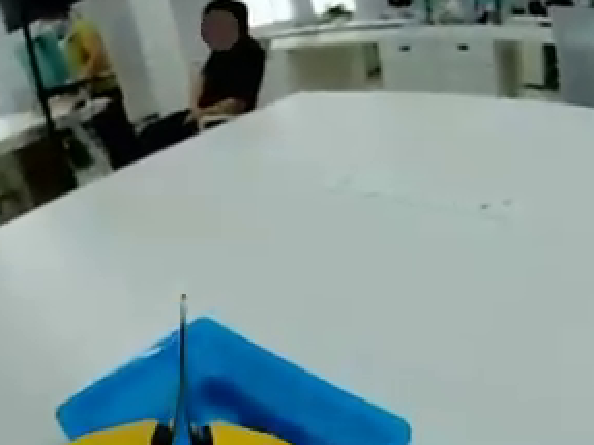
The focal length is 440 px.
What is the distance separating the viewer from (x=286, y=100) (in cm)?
117.5

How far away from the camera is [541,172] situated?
0.552 m

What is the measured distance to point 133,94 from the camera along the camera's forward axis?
4392mm

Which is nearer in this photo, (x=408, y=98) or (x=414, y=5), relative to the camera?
(x=408, y=98)

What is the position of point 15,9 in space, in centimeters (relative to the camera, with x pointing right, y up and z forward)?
(-117.6, 96.4, 145.8)

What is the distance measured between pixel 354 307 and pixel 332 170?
1.063 feet

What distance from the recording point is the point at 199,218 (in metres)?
0.564

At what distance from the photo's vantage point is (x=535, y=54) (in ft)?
11.802

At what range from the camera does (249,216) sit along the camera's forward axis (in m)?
0.550

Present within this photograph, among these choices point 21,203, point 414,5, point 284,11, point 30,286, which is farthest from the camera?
point 284,11

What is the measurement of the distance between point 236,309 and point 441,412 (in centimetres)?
20.2

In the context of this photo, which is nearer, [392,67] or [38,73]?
[38,73]

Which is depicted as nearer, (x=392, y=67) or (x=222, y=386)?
(x=222, y=386)

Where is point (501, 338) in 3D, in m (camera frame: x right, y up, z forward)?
(0.163, -0.086, 0.305)

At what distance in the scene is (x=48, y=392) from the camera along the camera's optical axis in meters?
0.293

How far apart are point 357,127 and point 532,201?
1.432 ft

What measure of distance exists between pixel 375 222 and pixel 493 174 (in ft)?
0.693

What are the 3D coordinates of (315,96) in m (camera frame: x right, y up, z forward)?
(0.062, 0.346, 1.183)

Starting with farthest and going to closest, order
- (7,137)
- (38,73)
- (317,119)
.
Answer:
(7,137), (38,73), (317,119)

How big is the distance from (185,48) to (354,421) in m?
4.131

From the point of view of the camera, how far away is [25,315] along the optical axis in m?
0.391

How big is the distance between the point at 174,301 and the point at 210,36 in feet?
6.269

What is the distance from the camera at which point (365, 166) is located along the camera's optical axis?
65.3cm
